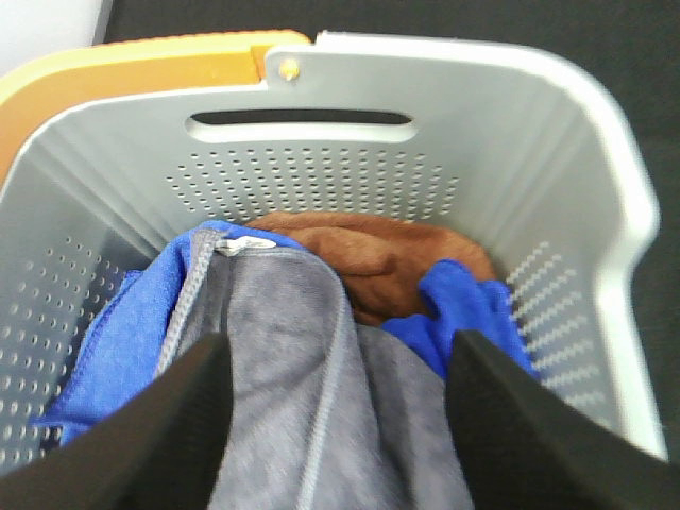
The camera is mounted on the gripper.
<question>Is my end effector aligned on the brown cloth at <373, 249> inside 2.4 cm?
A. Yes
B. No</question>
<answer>B</answer>
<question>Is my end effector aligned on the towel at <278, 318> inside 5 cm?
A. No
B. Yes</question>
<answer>A</answer>
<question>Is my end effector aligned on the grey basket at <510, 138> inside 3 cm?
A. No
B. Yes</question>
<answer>A</answer>
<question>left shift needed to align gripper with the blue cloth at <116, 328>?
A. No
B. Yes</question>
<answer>B</answer>
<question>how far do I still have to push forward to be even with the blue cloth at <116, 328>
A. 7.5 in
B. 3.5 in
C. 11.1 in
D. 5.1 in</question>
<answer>D</answer>
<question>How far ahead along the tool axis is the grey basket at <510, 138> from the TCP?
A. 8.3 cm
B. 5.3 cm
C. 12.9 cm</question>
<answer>C</answer>
